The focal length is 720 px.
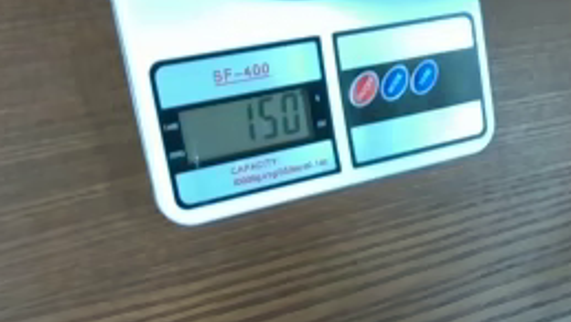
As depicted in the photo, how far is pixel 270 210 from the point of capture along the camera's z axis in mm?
298

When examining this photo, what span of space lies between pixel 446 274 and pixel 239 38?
0.469 ft

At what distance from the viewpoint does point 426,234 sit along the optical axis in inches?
12.62

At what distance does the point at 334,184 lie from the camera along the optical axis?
0.292 metres

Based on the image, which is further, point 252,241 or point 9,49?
point 252,241

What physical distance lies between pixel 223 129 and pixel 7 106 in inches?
3.04

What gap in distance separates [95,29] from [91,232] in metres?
0.076

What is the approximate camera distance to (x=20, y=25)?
0.271 m

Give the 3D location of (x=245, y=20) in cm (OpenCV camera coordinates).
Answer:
(-1.4, -5.3, 27.3)

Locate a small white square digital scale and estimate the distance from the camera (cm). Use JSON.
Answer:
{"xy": [316, 104], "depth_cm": 28.6}

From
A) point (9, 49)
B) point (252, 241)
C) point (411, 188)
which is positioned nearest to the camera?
point (9, 49)

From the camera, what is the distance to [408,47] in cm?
29.7

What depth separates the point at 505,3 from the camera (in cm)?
33.7

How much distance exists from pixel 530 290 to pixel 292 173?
0.139m

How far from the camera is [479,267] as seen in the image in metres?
0.328

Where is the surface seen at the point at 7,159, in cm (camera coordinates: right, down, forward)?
(-9.9, 0.0, 26.8)

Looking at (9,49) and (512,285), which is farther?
(512,285)

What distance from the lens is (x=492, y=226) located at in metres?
0.332
